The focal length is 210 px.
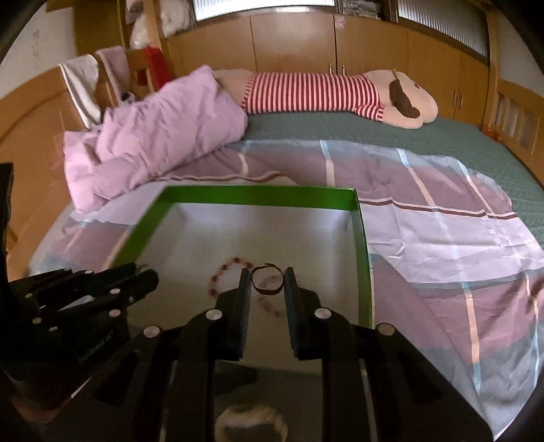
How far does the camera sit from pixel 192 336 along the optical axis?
62 mm

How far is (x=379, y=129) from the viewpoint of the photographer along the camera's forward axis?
0.558 m

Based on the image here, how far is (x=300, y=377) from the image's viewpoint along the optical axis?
16.0 cm

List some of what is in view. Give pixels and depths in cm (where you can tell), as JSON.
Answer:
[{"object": "red-bead bracelet", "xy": [225, 268]}, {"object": "pale bracelet", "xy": [251, 420]}, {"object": "striped plush toy", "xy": [326, 93], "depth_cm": 65.9}, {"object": "box", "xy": [258, 195], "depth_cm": 27.5}, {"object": "thin dark ring bracelet", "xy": [267, 279]}]

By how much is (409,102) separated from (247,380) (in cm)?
87.4

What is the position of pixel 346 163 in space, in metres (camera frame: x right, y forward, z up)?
(0.167, 0.415, 0.124)

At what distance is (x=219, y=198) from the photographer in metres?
0.290

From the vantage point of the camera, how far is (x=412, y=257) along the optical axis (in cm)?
23.6

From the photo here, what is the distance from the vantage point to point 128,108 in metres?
0.426

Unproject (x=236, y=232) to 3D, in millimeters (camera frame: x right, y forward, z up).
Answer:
(-47, 300, -16)

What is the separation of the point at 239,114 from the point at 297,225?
379 mm

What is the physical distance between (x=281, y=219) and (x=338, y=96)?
63.7 cm

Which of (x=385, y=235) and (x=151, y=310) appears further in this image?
(x=385, y=235)

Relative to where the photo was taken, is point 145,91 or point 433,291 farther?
point 145,91

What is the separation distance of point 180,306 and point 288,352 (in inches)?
5.46

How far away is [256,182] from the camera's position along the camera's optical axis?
1.284 feet

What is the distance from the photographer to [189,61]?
0.780m

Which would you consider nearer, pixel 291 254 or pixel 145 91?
pixel 291 254
